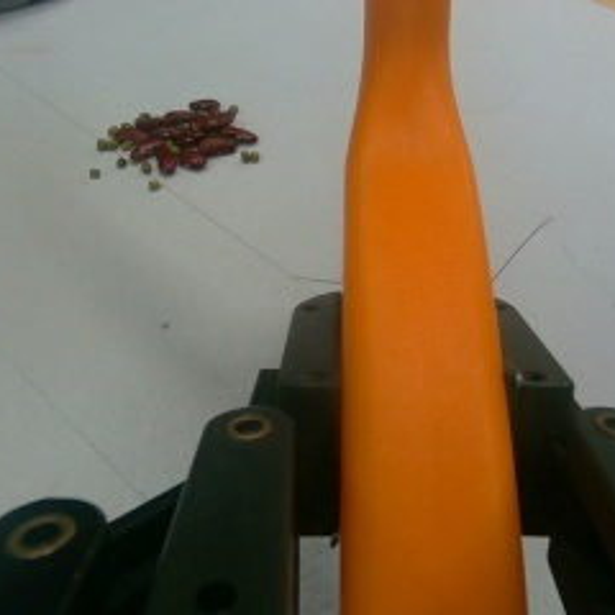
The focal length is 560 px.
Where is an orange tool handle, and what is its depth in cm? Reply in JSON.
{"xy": [429, 485], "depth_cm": 7.1}
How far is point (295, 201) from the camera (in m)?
0.24
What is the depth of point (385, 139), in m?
0.10
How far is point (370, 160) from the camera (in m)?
0.10
